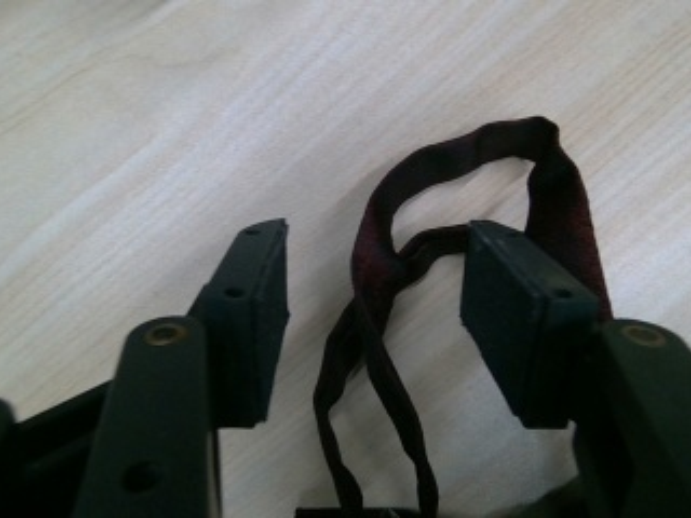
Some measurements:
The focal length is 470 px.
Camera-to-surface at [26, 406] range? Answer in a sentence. The surface at [26, 406] sits about 127 millimeters away.
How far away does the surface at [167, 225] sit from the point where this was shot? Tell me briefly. Looks like 129 millimeters.
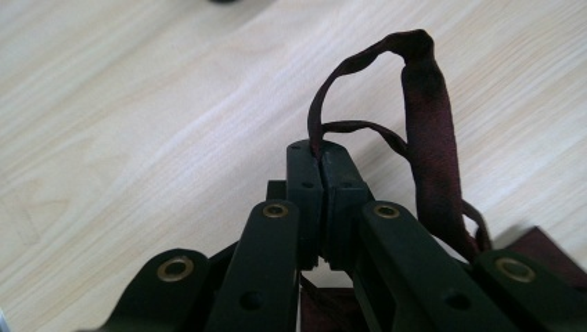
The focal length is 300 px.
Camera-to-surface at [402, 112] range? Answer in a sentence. The surface at [402, 112] sits about 151 millimeters away.
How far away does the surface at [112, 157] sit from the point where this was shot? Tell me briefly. Looks like 164 millimeters.
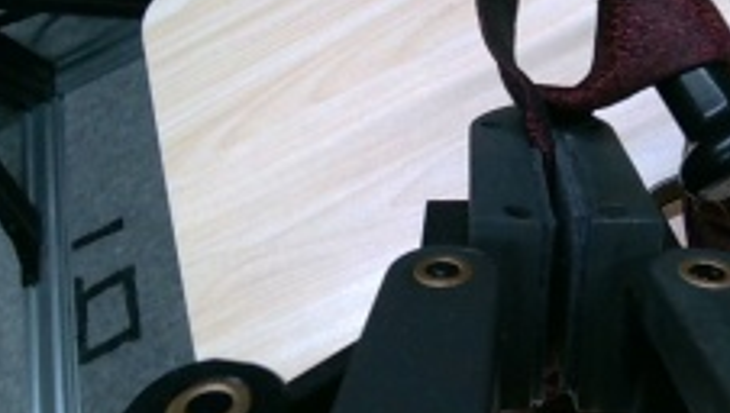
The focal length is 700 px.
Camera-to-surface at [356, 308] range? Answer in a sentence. The surface at [356, 308] sits about 293 millimeters away.
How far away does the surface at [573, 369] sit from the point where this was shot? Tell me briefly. Looks like 86 millimeters.
